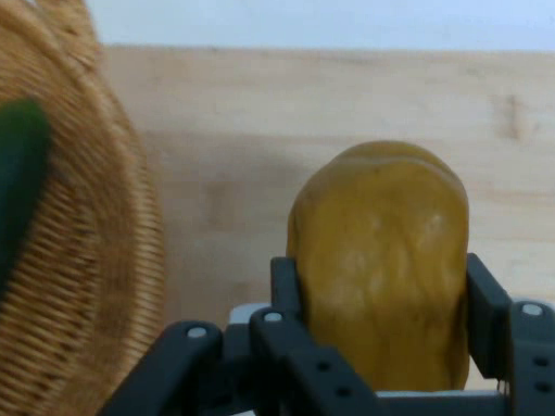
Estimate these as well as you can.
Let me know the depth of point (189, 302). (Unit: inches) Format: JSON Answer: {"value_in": 12.3}
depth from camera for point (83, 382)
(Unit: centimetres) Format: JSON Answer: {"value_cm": 29.9}
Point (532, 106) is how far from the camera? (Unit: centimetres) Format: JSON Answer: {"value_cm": 32.1}
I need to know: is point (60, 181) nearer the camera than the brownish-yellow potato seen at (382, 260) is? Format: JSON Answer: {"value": false}
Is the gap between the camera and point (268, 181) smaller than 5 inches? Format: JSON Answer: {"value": false}
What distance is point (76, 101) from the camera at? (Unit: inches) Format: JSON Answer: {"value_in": 12.0}
